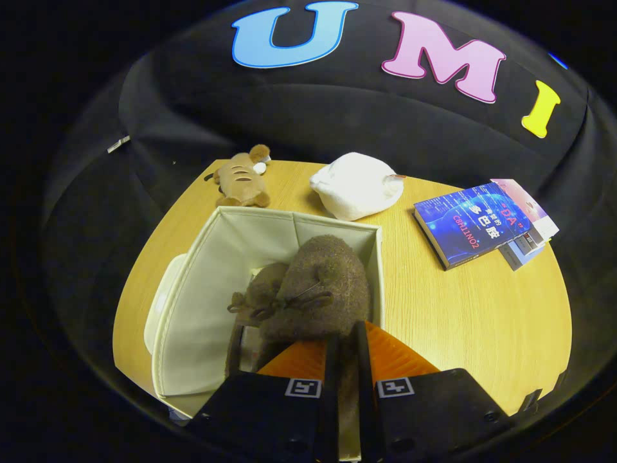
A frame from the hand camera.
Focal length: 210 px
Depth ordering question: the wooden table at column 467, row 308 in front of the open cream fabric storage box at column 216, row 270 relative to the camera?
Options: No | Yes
No
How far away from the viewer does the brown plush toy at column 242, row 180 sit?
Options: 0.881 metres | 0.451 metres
0.451 metres
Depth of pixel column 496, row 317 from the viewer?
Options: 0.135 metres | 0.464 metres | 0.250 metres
0.250 metres
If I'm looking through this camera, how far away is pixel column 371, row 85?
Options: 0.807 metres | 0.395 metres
0.395 metres
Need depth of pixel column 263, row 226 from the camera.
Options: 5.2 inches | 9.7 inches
9.7 inches
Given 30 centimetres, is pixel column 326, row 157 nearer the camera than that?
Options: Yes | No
No
